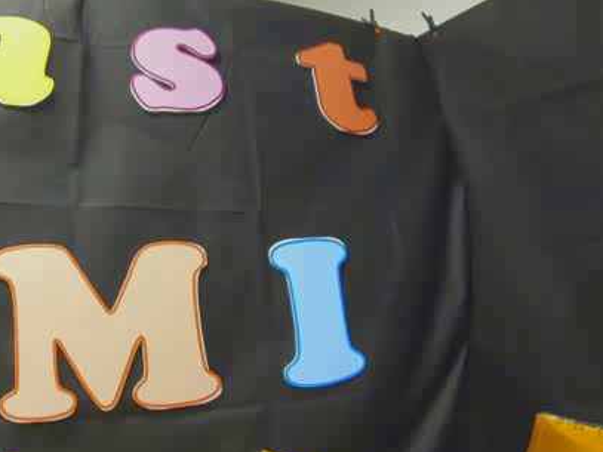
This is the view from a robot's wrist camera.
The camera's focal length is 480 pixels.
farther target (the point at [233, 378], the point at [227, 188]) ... the point at [227, 188]
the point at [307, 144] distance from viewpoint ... 91.0 centimetres
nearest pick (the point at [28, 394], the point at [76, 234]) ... the point at [28, 394]
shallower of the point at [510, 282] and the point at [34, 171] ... the point at [34, 171]
